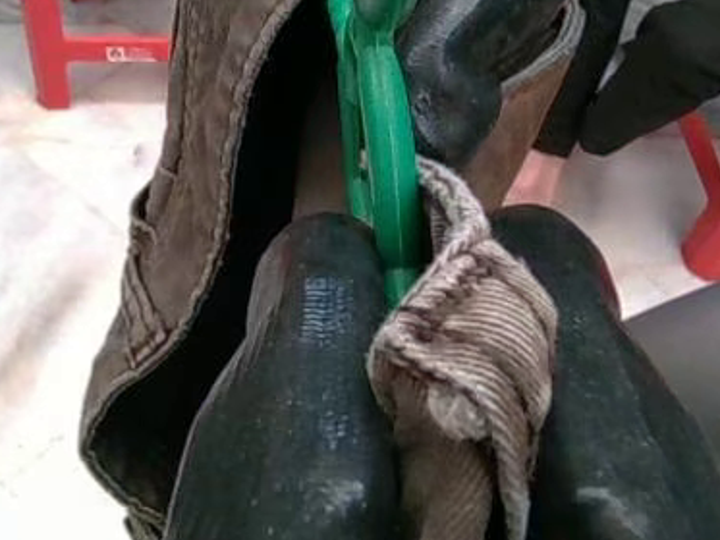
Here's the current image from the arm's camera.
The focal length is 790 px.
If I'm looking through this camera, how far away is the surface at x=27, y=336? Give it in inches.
Approx. 39.2 in
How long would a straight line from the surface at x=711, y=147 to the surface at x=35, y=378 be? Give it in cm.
Approx. 94.5 cm
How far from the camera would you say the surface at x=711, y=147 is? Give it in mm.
Approx. 1065 mm
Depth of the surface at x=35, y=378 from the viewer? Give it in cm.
Approx. 96.2 cm
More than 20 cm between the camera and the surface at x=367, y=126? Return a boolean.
False
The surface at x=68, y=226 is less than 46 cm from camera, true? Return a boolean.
False
